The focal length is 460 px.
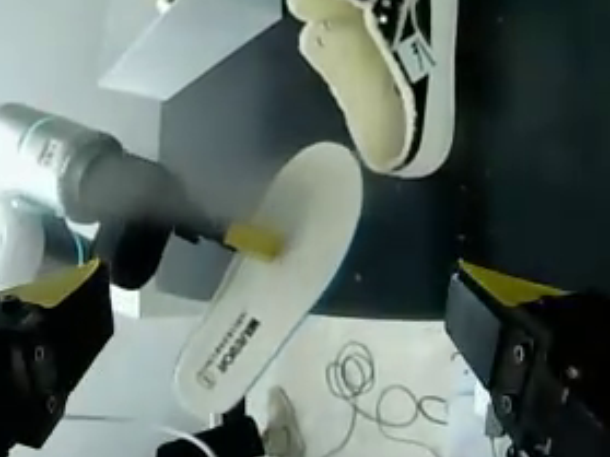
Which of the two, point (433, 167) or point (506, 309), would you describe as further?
point (433, 167)

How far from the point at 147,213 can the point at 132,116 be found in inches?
56.53

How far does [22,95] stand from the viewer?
137.0 centimetres

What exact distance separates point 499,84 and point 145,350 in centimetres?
165.0

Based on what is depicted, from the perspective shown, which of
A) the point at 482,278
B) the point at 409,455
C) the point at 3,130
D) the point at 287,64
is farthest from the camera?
the point at 409,455

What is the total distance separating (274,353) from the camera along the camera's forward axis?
33.4 cm

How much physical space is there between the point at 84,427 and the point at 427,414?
118.3 centimetres

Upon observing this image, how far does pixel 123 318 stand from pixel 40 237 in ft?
4.29

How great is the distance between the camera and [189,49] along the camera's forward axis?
0.63 m

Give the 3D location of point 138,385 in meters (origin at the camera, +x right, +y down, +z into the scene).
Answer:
(-0.617, 0.640, 1.645)

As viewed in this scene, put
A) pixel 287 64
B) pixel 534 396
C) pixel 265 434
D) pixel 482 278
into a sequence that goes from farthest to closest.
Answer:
1. pixel 265 434
2. pixel 287 64
3. pixel 482 278
4. pixel 534 396

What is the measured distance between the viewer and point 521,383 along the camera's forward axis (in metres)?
0.08

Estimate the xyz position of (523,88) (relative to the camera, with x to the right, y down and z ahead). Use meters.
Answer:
(0.175, -0.101, 0.324)

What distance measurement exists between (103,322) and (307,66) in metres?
0.47

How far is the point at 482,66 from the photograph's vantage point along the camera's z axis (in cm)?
35.1

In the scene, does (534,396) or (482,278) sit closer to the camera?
(534,396)

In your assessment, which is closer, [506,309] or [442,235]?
[506,309]

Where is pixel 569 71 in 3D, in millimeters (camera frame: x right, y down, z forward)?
(202, -106, 292)

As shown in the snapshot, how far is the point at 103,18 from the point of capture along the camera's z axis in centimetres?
155.9

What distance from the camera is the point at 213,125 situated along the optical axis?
0.69 metres

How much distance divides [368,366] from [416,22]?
49.02 inches

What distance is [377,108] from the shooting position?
376 mm

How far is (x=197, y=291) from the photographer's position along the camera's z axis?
71.2 centimetres
